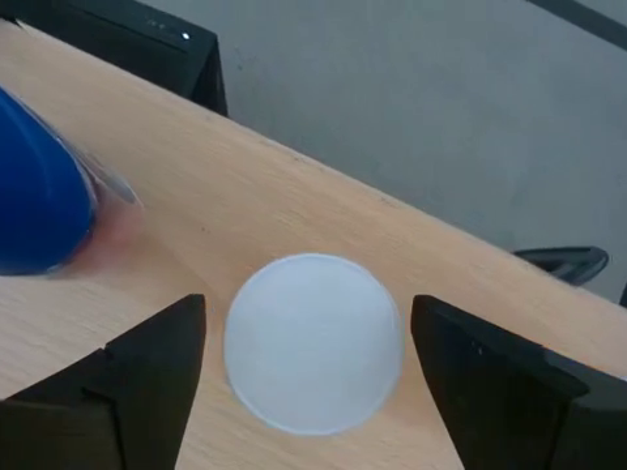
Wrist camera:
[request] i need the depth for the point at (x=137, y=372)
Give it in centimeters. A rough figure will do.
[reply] 6cm
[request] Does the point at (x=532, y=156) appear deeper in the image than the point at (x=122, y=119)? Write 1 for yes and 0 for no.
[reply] 1
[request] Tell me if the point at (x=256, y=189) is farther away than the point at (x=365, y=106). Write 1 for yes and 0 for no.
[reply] 0
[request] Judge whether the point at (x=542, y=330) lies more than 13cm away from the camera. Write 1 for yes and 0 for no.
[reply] 1
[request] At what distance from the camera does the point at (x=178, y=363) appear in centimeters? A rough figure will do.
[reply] 8cm
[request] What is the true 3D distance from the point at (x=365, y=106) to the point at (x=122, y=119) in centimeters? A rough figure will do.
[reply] 101cm
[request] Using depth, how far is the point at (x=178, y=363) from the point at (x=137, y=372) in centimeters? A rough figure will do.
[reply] 2cm
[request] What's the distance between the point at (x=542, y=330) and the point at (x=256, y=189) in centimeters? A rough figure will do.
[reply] 14cm
